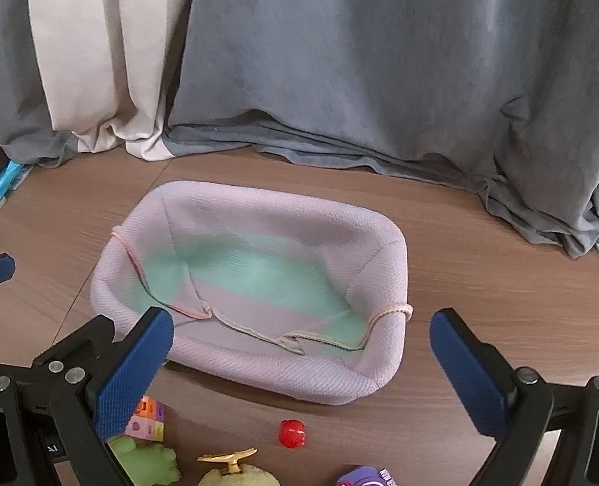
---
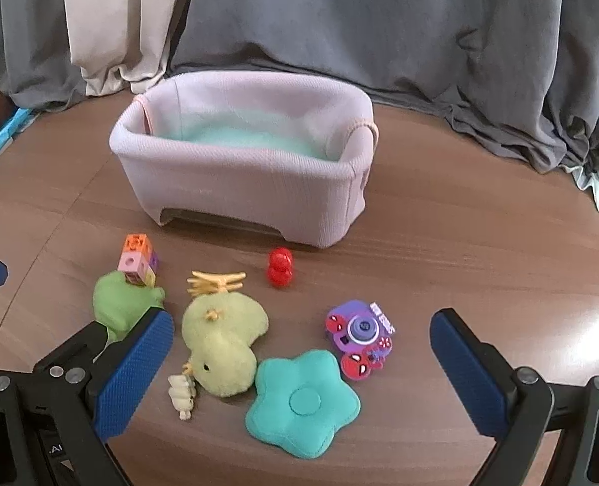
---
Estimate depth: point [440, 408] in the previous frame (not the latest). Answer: Approx. 246 millimetres.
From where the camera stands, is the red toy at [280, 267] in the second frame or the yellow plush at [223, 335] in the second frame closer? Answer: The yellow plush.
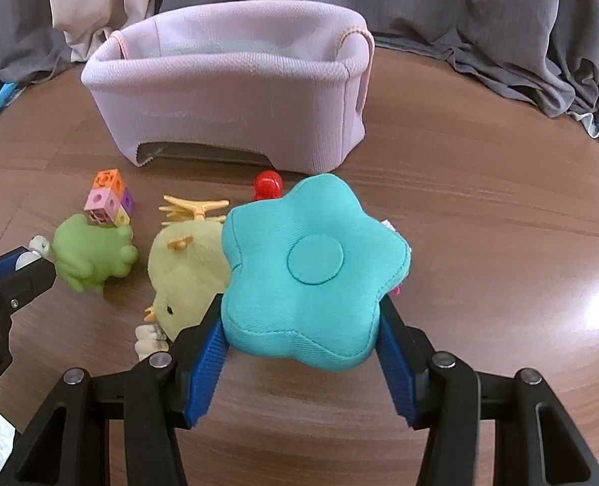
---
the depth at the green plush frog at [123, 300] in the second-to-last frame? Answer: Approx. 205 millimetres.
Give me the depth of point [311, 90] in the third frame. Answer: Approx. 172 millimetres.
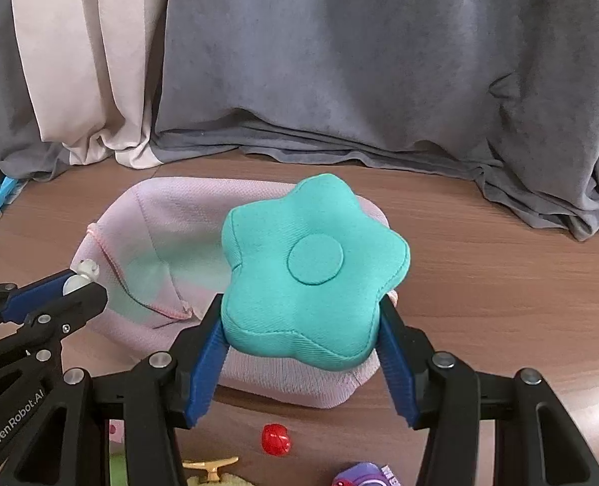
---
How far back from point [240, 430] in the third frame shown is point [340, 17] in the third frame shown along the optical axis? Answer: Approx. 66 millimetres.
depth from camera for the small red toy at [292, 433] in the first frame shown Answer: Approx. 212 millimetres.
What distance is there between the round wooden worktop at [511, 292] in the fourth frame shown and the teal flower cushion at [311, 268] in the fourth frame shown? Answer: Approx. 302 millimetres.
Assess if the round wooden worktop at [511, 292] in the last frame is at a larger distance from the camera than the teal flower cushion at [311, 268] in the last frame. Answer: Yes.
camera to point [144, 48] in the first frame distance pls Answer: Approx. 316 millimetres.
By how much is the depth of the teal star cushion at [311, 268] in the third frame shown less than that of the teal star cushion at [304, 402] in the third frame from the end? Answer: 78 millimetres.
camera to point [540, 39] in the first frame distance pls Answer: Approx. 233 millimetres.
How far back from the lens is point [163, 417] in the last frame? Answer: Approx. 58 millimetres.
